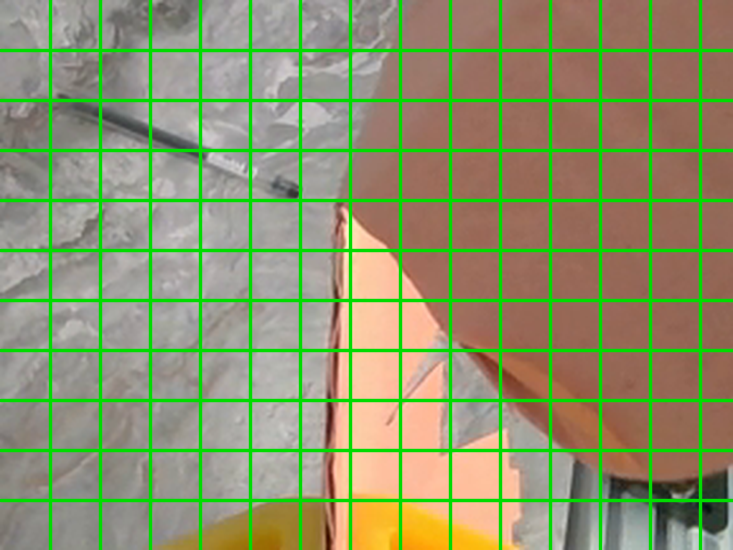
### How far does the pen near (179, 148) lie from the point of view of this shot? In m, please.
0.497 m

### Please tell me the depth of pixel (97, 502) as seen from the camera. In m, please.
0.393 m

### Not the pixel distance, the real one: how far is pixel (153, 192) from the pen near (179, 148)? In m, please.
0.031 m

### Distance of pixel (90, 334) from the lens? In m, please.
0.426 m

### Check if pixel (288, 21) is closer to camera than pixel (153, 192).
No

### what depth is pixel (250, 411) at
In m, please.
0.447 m

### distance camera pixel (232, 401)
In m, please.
0.445 m

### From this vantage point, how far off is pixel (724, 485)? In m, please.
0.560 m

